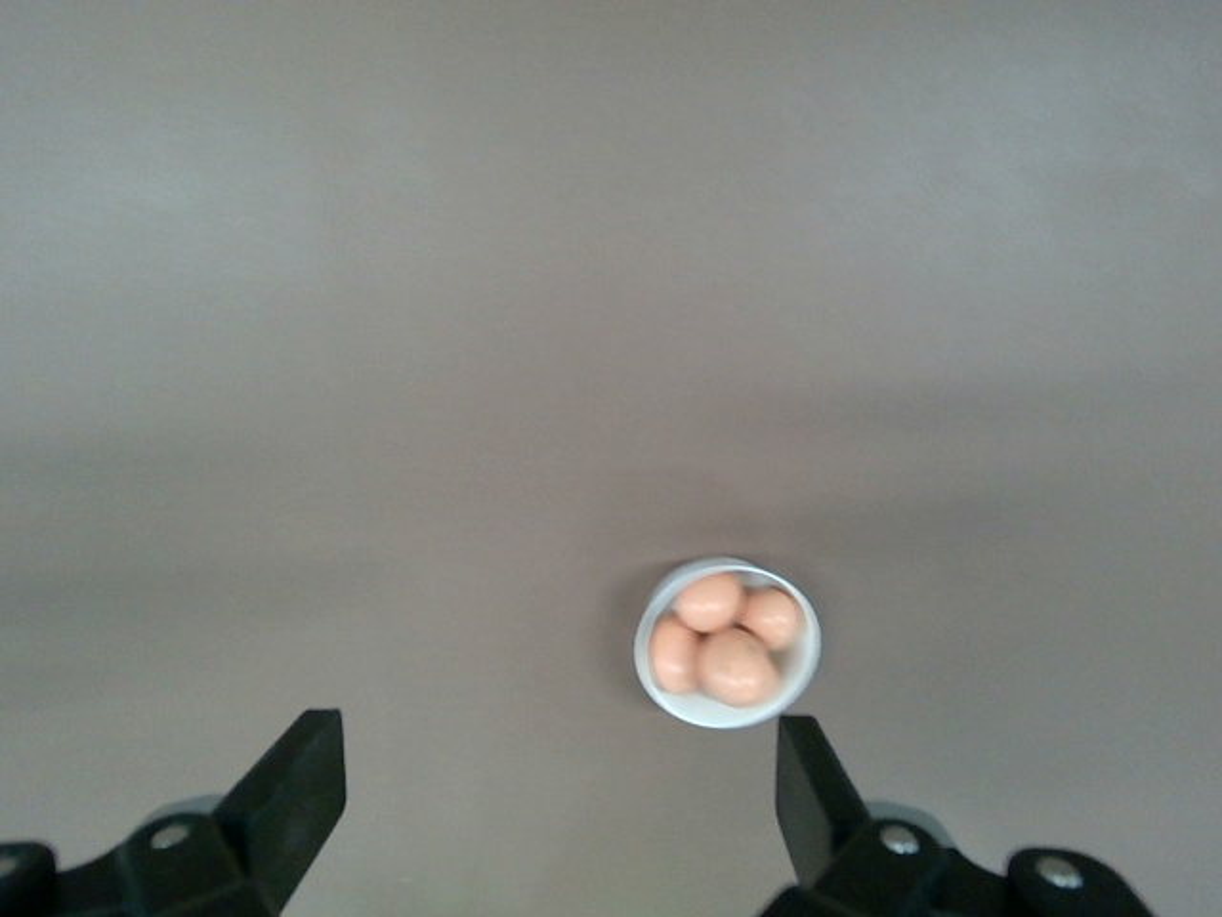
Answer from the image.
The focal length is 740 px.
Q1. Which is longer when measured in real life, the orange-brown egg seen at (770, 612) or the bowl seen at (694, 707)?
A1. bowl

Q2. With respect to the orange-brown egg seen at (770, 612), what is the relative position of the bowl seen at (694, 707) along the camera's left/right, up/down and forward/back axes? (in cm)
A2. left 4.8; down 6.8; forward 1.6

